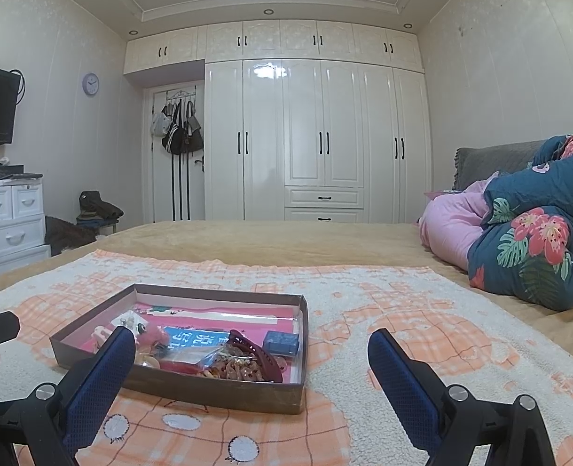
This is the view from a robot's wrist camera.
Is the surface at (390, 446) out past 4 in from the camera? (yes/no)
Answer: yes
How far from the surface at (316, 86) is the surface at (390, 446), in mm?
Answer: 2973 mm
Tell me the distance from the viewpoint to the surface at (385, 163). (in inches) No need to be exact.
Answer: 108 in
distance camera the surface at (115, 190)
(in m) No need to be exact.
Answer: 2.68 m
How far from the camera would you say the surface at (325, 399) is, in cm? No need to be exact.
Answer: 25 cm
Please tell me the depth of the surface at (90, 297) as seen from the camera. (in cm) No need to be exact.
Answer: 45 cm
